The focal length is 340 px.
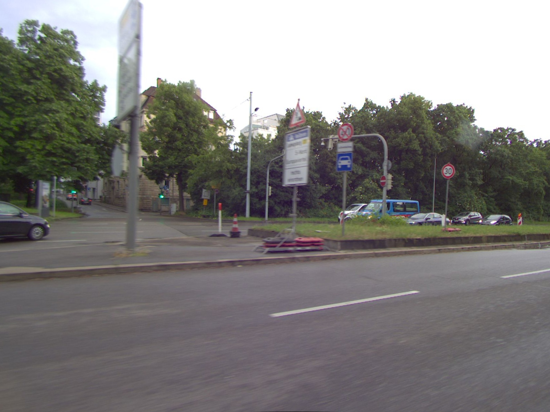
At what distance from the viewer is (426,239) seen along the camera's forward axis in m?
12.5

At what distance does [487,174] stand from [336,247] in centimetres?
5618

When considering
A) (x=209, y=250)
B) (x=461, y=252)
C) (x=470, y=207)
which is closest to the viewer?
(x=209, y=250)

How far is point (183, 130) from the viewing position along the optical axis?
43.5m

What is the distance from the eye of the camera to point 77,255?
795cm

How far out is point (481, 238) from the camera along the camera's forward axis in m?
14.4

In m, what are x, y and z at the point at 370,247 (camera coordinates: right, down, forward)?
(3.14, 1.30, 10.96)

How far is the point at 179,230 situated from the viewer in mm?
17809

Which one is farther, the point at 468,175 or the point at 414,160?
the point at 468,175

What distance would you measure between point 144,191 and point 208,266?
173ft

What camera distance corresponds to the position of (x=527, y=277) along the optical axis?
23.8 ft

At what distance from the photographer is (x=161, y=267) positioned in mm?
7223

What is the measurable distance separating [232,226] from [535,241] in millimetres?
14621

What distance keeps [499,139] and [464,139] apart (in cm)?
1450

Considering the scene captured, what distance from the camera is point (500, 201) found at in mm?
53416

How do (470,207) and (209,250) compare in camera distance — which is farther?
(470,207)

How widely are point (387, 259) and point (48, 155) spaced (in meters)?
32.3

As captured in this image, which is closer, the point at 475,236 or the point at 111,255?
the point at 111,255

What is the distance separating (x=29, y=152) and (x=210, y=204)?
17.3 metres

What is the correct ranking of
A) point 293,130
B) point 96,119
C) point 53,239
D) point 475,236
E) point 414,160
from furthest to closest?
1. point 414,160
2. point 96,119
3. point 475,236
4. point 53,239
5. point 293,130

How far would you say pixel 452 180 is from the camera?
49.9 meters

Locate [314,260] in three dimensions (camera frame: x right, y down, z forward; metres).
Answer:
(1.08, 1.43, 9.16)

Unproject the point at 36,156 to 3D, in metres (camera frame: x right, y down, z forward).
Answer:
(-20.82, -4.21, 31.09)
